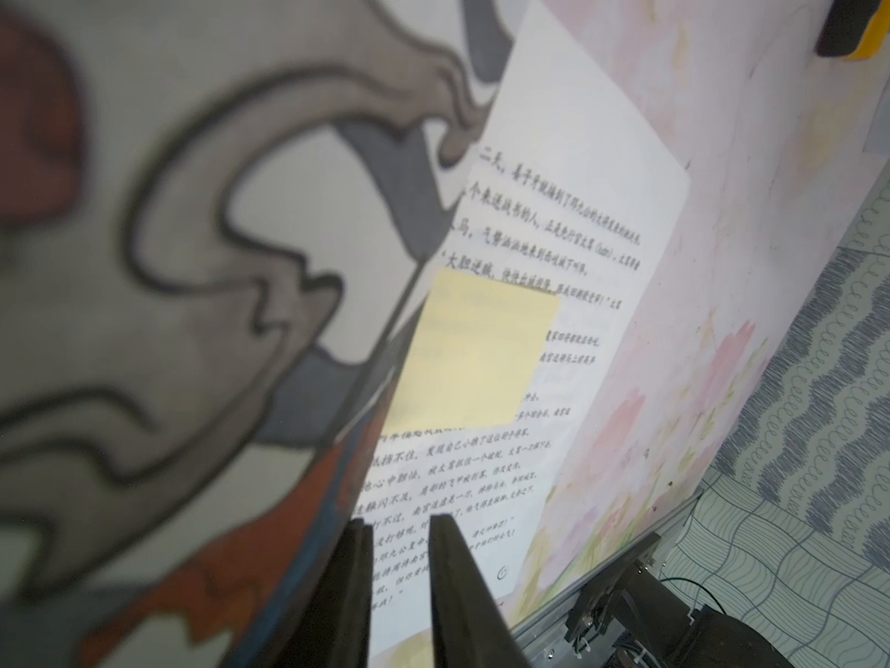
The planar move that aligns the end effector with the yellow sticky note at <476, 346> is one inch to the right and one inch up.
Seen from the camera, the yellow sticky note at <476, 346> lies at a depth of five inches.
